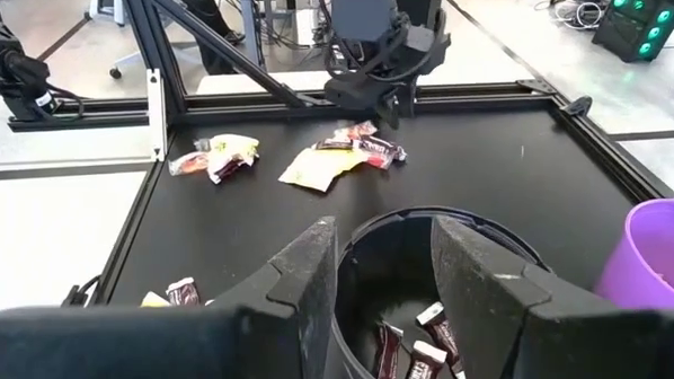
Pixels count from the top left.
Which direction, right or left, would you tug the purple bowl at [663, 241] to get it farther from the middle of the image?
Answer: Right.
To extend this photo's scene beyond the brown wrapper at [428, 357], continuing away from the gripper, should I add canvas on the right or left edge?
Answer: Right.
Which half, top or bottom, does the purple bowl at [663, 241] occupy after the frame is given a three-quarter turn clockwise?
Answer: Top.
